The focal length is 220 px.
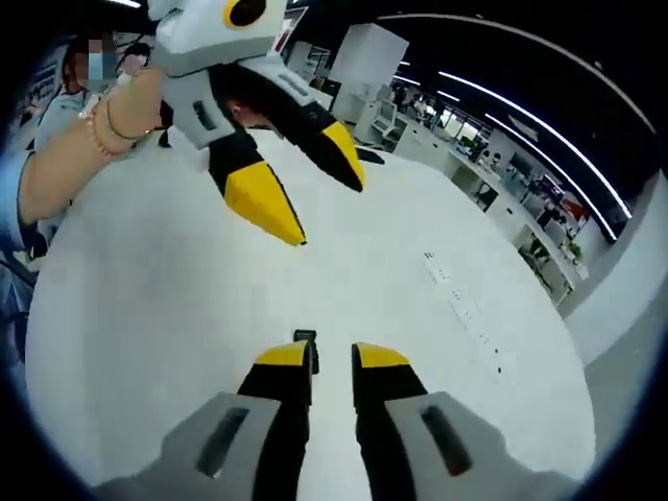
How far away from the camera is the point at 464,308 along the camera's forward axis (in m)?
0.284

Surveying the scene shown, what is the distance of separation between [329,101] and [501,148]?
3697 millimetres

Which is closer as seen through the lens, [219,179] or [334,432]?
[219,179]

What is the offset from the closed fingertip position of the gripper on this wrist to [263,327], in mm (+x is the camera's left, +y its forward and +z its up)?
(72, 48, -13)

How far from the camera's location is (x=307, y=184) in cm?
36.9

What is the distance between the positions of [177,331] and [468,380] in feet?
1.023

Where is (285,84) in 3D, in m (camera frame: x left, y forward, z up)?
(0.029, 0.101, 0.098)

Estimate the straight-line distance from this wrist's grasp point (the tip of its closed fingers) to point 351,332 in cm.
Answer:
7.9

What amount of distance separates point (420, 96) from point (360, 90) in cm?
120.7

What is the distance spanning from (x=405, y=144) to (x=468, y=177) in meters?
0.956

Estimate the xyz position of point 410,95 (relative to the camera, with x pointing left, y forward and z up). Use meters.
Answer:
(-1.562, 3.458, 3.124)

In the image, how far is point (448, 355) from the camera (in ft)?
0.702

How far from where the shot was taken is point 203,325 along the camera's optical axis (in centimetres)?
15.5

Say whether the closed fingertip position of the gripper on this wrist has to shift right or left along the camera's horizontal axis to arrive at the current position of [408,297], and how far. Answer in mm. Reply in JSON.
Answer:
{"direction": "right", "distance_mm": 83}

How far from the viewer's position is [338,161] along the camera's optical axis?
11.5 centimetres

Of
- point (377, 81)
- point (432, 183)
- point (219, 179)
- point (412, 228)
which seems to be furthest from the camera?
point (377, 81)

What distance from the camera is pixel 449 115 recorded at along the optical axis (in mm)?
3545

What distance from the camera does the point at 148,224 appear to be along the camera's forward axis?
0.194 m

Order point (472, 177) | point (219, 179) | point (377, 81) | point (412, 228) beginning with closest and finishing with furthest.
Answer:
point (219, 179) < point (412, 228) < point (472, 177) < point (377, 81)

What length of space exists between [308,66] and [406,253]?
5.302 metres

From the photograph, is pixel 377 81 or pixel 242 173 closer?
pixel 242 173

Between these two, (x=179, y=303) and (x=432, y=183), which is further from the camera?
(x=432, y=183)

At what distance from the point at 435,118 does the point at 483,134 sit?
1.207 metres

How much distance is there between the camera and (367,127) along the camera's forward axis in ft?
10.129

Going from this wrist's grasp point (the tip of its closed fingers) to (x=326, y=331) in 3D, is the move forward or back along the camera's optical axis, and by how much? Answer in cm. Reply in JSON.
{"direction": "forward", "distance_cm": 6.7}

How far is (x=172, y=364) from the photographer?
0.119 meters

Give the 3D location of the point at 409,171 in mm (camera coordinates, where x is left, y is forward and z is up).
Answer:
(-250, 663, 256)
